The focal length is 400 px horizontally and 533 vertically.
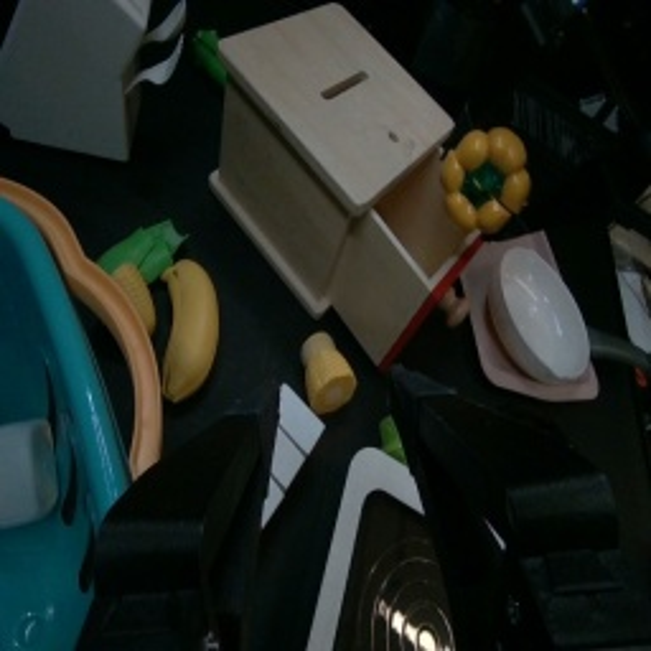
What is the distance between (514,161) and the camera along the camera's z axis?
266mm

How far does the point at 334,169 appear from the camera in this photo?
0.27 m

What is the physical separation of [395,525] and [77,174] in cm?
33.0

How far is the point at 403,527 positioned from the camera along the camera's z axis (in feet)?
0.88

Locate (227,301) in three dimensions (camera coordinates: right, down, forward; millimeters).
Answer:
(-81, -17, 327)

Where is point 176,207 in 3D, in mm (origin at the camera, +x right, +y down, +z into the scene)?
(-132, -80, 349)

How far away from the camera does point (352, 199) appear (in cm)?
26.4

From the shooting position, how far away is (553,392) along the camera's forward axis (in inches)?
15.91

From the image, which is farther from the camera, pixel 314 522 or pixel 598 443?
pixel 598 443

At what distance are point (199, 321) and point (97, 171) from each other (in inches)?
6.27

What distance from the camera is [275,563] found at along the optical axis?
0.855ft

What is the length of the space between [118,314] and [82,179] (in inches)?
6.86

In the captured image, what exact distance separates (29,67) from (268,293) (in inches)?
8.40

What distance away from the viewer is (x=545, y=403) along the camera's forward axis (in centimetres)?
40.4

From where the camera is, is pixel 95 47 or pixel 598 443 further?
pixel 598 443

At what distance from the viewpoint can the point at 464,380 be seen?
15.00 inches

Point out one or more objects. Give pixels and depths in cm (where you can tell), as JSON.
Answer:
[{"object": "drawer", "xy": [408, 263]}, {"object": "banana", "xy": [184, 331], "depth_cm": 27.3}, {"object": "pink plate", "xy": [502, 364]}]
